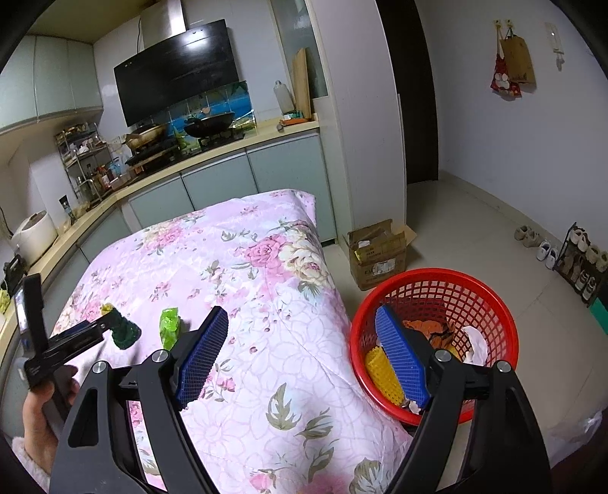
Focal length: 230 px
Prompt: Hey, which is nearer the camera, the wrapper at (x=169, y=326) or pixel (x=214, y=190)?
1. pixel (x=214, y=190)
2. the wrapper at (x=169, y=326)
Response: 2. the wrapper at (x=169, y=326)

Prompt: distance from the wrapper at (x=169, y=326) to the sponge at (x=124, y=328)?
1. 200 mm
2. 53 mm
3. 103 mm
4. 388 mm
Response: 3. 103 mm

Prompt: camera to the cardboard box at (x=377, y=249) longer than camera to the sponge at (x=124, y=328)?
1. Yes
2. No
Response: 1. Yes

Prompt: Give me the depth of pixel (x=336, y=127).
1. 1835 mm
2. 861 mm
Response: 2. 861 mm

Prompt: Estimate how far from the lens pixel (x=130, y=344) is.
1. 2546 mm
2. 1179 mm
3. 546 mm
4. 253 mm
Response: 4. 253 mm

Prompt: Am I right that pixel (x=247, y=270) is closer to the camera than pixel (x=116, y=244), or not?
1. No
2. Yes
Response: 2. Yes

